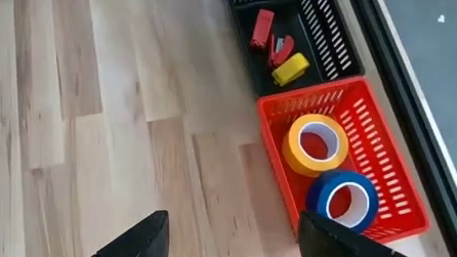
After spinning the image a half circle, would the black basket at column 308, row 18 lie right or left of centre?
Answer: left
Moving the yellow tape roll at column 318, row 124 away from the photo's centre by pushing: which side is the pusher on, left or right?
Answer: left
Is less or more of the black basket at column 308, row 18 found on the photo's right half than on its left half?
Answer: more
